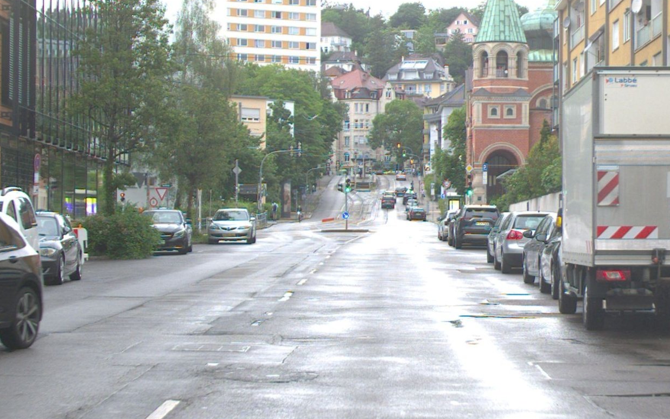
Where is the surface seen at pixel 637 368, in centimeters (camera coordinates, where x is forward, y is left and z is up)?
(1712, -280, -147)

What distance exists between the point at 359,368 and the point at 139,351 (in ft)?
8.39

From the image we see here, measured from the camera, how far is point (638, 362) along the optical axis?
59.5 feet

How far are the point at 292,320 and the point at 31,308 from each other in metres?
5.55

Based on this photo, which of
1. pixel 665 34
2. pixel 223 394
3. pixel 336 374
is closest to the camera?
pixel 223 394

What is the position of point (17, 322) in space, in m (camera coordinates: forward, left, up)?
(18.73, 3.18, -1.12)

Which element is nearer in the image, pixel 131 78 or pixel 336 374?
pixel 336 374

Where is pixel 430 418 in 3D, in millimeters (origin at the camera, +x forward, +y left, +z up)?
(13045, -672, -1461)

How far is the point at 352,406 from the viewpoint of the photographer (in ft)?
45.6

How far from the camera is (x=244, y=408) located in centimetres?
1381

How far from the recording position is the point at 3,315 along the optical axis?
1810cm

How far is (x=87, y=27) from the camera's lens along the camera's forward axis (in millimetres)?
65211

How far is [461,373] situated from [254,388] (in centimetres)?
206

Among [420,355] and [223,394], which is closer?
[223,394]

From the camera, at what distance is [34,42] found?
2192 inches

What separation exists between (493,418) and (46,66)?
46.2 metres

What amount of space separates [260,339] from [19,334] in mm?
2684

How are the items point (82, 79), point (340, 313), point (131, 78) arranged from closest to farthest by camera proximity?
point (340, 313)
point (131, 78)
point (82, 79)

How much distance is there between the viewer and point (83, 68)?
2521 inches

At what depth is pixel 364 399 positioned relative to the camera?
14.2 meters

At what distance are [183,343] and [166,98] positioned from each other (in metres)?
35.6

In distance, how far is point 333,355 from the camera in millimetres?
18326

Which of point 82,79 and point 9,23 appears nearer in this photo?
point 9,23
